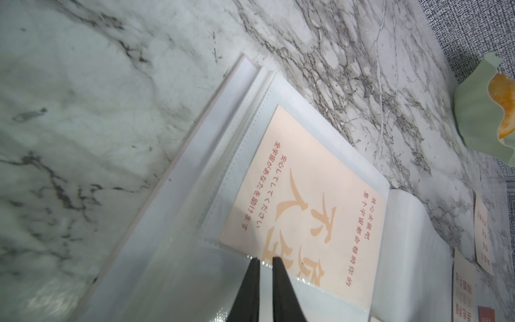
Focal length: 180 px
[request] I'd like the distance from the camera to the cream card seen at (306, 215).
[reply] Estimated at 129 millimeters.
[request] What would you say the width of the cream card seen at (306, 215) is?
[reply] Probably around 91 millimeters.
